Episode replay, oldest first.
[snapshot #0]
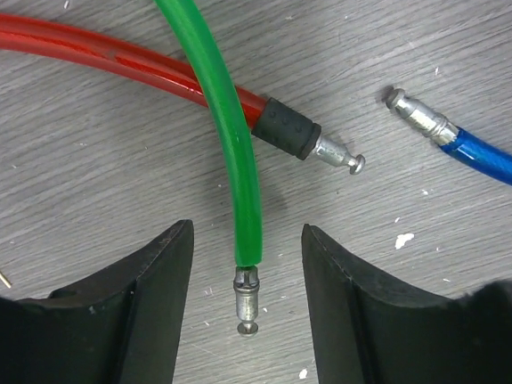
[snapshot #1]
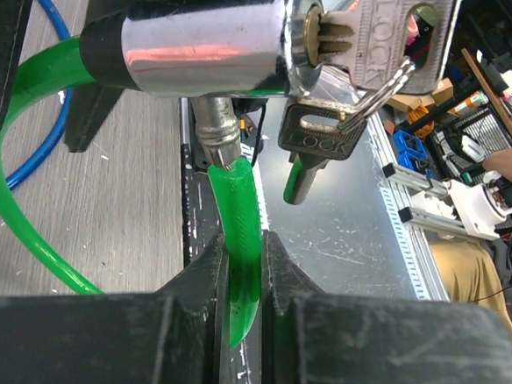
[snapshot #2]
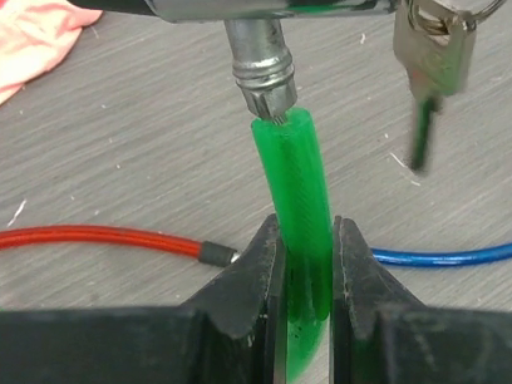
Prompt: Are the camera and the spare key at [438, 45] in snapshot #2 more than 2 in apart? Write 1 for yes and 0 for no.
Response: 1

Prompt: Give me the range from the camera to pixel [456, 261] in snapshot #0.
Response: 7.3 in.

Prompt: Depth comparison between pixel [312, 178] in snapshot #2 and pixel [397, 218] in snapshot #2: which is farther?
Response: Pixel [397, 218] in snapshot #2.

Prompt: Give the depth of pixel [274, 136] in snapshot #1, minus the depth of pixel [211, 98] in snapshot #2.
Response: 6.4 in.

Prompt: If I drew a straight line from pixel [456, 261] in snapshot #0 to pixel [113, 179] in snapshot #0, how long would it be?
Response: 7.1 in.

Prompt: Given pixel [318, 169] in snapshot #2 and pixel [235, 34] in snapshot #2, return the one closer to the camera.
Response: Pixel [235, 34] in snapshot #2.

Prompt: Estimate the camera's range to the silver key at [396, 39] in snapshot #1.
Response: 2.9 in.

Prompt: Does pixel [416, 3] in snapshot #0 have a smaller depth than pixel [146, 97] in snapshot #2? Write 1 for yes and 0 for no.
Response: 1

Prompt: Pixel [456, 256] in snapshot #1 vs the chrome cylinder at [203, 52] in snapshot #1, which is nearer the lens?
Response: The chrome cylinder at [203, 52] in snapshot #1.

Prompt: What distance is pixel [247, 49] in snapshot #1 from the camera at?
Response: 2.7 in.

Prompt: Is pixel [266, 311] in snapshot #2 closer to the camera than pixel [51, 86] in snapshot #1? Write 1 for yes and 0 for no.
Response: 1

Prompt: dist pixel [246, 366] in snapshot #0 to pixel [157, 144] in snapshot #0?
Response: 5.7 in.

